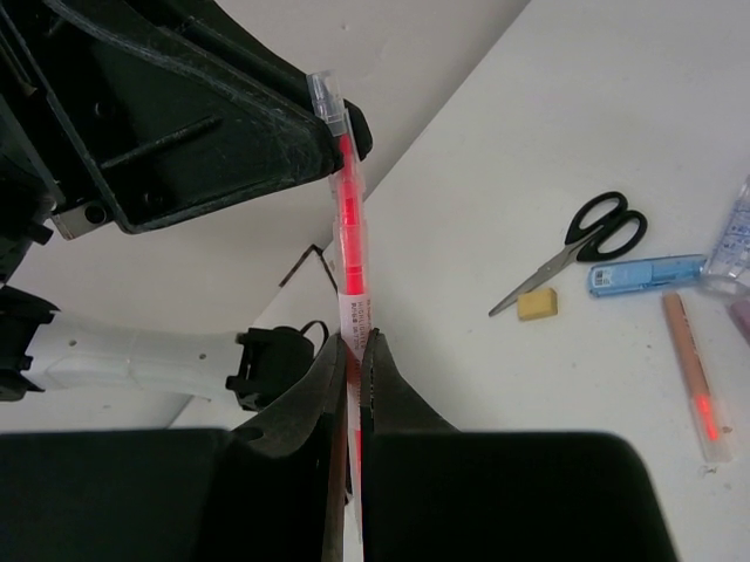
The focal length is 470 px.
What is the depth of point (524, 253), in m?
0.445
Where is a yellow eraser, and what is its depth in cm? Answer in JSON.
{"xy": [539, 305], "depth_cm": 39.8}
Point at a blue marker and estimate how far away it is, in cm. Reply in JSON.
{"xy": [643, 274], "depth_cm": 34.2}
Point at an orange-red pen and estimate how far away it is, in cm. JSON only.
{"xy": [695, 379], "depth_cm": 29.5}
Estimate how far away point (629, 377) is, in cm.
33.1
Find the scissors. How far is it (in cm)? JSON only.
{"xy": [584, 242], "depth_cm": 40.0}
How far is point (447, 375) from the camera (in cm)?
45.2
